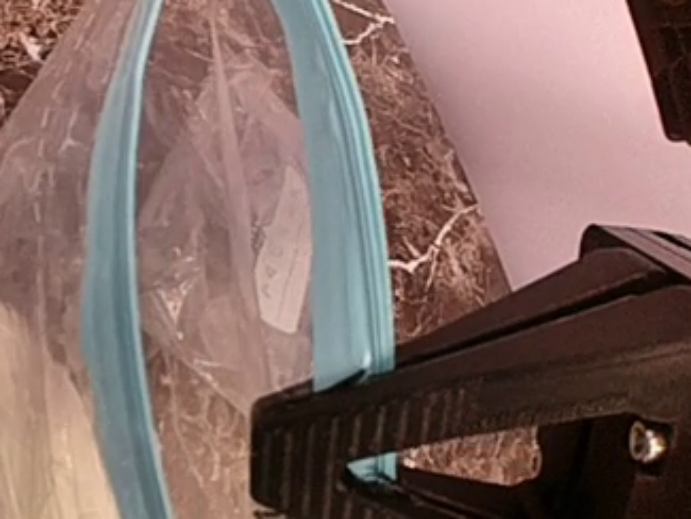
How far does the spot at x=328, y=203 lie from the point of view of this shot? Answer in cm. 12 centimeters.
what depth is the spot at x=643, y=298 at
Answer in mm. 116 millimeters.
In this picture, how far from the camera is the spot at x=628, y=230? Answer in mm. 157 millimeters.
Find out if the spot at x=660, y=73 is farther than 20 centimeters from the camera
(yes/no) No.
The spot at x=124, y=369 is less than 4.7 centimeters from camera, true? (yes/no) No.
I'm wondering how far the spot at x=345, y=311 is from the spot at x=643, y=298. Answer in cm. 5 centimeters.
